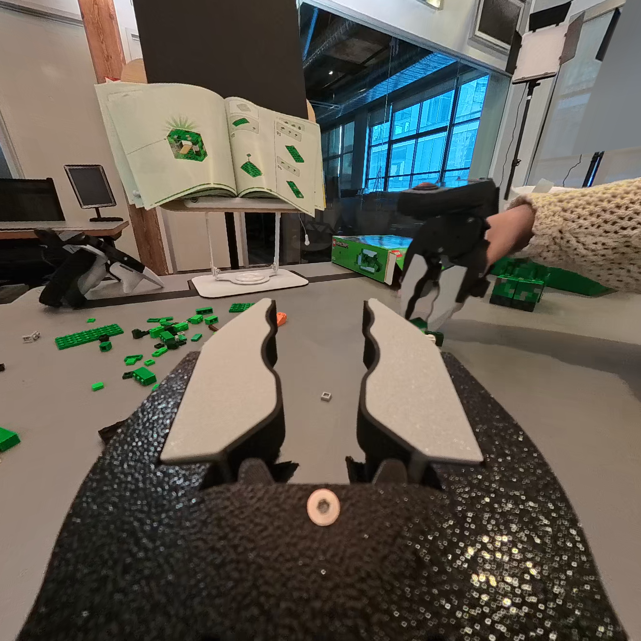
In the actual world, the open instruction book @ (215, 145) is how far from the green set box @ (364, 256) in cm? Best guess: 37.5 centimetres.
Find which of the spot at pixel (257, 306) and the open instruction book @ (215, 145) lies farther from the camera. The open instruction book @ (215, 145) is further.
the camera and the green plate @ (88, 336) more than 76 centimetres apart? no
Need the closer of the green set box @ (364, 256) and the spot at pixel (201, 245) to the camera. Going with the green set box @ (364, 256).
